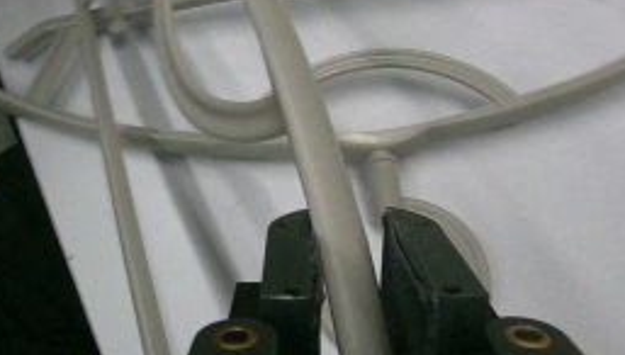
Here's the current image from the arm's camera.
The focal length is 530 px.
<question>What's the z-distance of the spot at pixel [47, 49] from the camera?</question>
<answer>roughly 10.6 in</answer>
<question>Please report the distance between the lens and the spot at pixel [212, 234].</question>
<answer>roughly 8.2 in</answer>
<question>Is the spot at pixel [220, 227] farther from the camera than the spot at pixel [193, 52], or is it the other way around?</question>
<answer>the spot at pixel [193, 52]</answer>
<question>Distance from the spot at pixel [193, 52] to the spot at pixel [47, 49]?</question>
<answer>roughly 3.0 in</answer>
